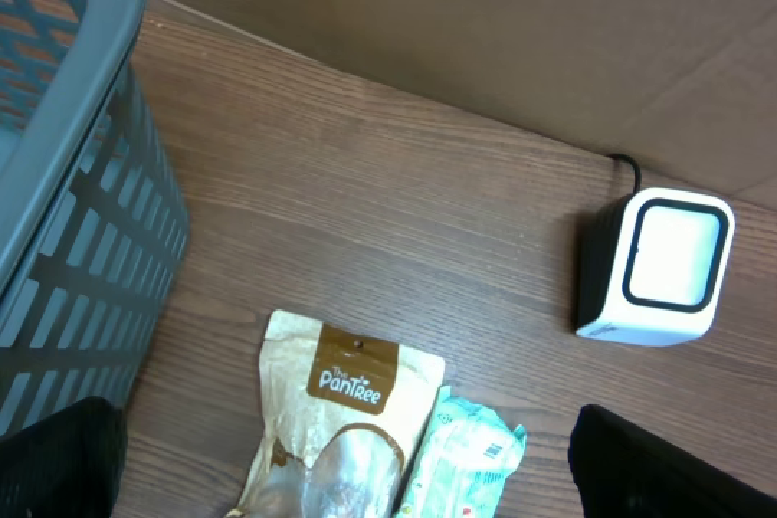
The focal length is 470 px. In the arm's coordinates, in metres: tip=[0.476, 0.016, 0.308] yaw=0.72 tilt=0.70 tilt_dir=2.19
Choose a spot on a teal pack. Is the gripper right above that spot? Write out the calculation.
Teal pack: pixel (472, 451)
Spot straight below the gripper: (310, 389)
Offset right in the picture ≈ 0.130 m
Offset up in the picture ≈ -0.049 m
Picture right, in the arm's axes = (cos(yaw), sin(yaw)) = (cos(0.72), sin(0.72)) = (0.752, 0.659)
Picture up, in the arm's axes = (-sin(yaw), cos(yaw)) = (-0.659, 0.752)
Move = offset right · picture right + offset up · picture up = 0.130 · (0.752, 0.659) + (-0.049) · (-0.659, 0.752) = (0.130, 0.049) m
Target = tip + move = (0.476, 0.016) + (0.130, 0.049) = (0.606, 0.065) m
Length of the move = √(0.130² + 0.049²) = 0.139 m
Lined up (within 0.02 m)? 0.139 ≥ 0.02, so no
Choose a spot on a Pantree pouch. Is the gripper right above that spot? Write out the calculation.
Pantree pouch: pixel (350, 383)
Spot straight below the gripper: (310, 389)
Offset right in the picture ≈ 0.030 m
Offset up in the picture ≈ 0.004 m
Picture right, in the arm's axes = (cos(yaw), sin(yaw)) = (cos(0.72), sin(0.72)) = (0.752, 0.659)
Picture up, in the arm's axes = (-sin(yaw), cos(yaw)) = (-0.659, 0.752)
Move = offset right · picture right + offset up · picture up = 0.030 · (0.752, 0.659) + 0.004 · (-0.659, 0.752) = (0.020, 0.023) m
Target = tip + move = (0.476, 0.016) + (0.020, 0.023) = (0.496, 0.039) m
Length of the move = √(0.020² + 0.023²) = 0.030 m
Lined up (within 0.02 m)? 0.030 ≥ 0.02, so no
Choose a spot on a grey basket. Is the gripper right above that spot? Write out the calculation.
Grey basket: pixel (36, 216)
Spot straight below the gripper: (310, 389)
Offset right in the picture ≈ -0.095 m
Offset up in the picture ≈ 0.059 m
Picture right, in the arm's axes = (cos(yaw), sin(yaw)) = (cos(0.72), sin(0.72)) = (0.752, 0.659)
Picture up, in the arm's axes = (-sin(yaw), cos(yaw)) = (-0.659, 0.752)
Move = offset right · picture right + offset up · picture up = -0.095 · (0.752, 0.659) + 0.059 · (-0.659, 0.752) = (-0.110, -0.018) m
Target = tip + move = (0.476, 0.016) + (-0.110, -0.018) = (0.366, -0.002) m
Length of the move = √((-0.110)² + (-0.018)²) = 0.111 m
Lined up (within 0.02 m)? 0.111 ≥ 0.02, so no
